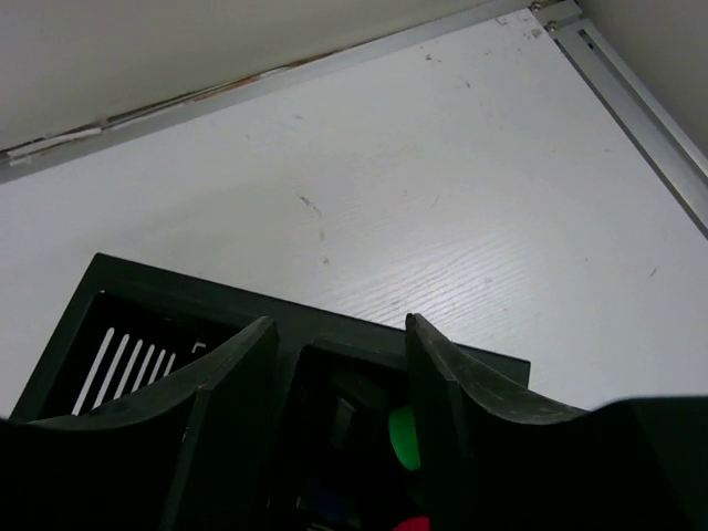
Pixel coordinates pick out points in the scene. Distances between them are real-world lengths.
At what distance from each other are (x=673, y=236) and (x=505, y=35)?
224 mm

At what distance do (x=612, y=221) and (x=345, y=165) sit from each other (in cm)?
20.6

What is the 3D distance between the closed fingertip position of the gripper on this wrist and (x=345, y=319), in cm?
2.1

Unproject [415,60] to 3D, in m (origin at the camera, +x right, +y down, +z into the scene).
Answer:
(0.053, -0.186, 0.388)

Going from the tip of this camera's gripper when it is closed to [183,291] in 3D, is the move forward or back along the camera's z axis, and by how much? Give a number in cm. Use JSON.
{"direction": "forward", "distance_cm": 2.9}

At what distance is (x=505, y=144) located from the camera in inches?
13.79

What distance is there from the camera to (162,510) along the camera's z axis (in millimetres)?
66

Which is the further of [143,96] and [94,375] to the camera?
[143,96]

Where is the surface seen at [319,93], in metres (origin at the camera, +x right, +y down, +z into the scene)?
(-0.032, -0.152, 0.379)

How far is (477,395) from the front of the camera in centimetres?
7.9

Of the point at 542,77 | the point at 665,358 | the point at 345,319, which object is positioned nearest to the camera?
the point at 345,319

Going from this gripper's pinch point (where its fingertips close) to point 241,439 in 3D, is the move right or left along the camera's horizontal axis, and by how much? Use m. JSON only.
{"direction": "left", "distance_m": 0.022}

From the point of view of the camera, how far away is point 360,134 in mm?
361

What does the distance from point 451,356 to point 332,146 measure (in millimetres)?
285

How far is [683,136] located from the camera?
0.357m

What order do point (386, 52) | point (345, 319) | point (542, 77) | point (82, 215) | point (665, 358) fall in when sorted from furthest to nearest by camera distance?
1. point (386, 52)
2. point (542, 77)
3. point (82, 215)
4. point (665, 358)
5. point (345, 319)

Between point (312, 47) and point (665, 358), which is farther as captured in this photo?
point (312, 47)

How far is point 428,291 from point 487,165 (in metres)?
0.116

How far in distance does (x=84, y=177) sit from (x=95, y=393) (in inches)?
9.71

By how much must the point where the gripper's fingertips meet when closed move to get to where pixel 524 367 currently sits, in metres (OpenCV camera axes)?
(0.068, 0.017, 0.012)

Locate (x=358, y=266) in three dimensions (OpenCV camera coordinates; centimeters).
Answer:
(0.2, -0.2, 31.8)

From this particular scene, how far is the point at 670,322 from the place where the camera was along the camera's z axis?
292 mm

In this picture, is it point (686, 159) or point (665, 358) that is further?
point (686, 159)

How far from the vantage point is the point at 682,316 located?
293 mm

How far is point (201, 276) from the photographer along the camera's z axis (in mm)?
321

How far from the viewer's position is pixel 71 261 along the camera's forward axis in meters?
0.329

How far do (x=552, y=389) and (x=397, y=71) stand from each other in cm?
28.7
